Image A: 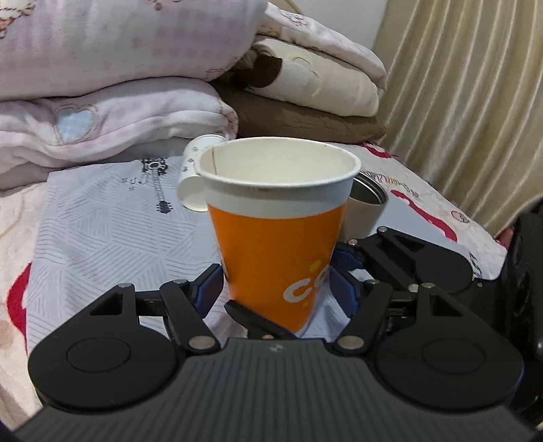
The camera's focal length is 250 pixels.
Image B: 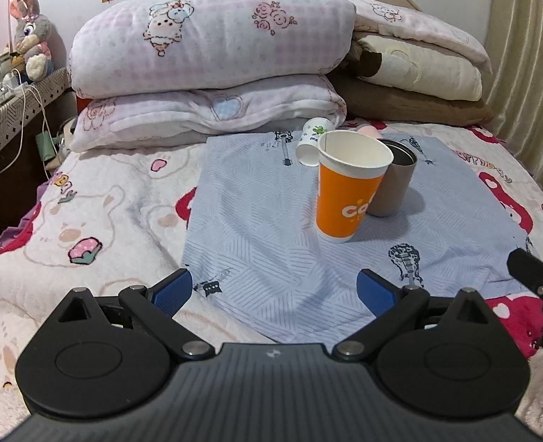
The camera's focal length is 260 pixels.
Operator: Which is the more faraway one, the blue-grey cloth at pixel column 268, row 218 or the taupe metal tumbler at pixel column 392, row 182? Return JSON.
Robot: {"value": "blue-grey cloth"}
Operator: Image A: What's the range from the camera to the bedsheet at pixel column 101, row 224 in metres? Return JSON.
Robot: {"value_m": 0.221}
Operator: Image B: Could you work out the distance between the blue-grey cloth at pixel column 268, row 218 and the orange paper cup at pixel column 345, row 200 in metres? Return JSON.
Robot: {"value_m": 0.131}
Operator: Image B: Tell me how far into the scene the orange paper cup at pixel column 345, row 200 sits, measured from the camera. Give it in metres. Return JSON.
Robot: {"value_m": 0.291}
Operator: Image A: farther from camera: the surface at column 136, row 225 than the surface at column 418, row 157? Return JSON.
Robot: {"value": false}
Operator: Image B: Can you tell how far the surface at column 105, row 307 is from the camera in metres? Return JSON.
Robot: {"value_m": 0.082}
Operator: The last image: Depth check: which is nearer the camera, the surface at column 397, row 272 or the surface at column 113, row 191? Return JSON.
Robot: {"value": "surface at column 397, row 272"}
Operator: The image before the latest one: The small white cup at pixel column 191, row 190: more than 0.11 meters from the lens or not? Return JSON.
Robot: {"value": true}
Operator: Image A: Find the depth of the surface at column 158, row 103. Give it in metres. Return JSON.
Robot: {"value_m": 0.303}
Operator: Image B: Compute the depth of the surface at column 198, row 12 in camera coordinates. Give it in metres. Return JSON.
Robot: {"value_m": 0.369}
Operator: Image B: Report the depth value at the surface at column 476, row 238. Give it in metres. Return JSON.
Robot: {"value_m": 0.350}
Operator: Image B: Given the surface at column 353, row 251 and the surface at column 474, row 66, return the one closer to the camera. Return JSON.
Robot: {"value": "surface at column 353, row 251"}
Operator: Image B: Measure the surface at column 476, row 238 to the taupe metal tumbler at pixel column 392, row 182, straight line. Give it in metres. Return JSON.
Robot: {"value_m": 0.205}
